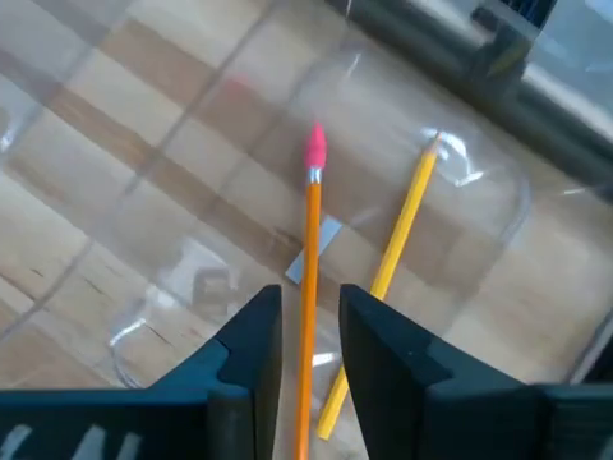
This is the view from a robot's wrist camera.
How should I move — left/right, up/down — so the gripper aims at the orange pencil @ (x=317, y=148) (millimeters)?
right by 11 millimeters / up by 18 millimeters
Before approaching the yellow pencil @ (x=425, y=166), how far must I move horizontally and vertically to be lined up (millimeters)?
right by 72 millimeters / up by 8 millimeters
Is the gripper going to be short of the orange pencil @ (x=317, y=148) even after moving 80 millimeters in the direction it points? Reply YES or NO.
YES
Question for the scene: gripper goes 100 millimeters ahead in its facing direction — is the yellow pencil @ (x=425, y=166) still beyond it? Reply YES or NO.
YES
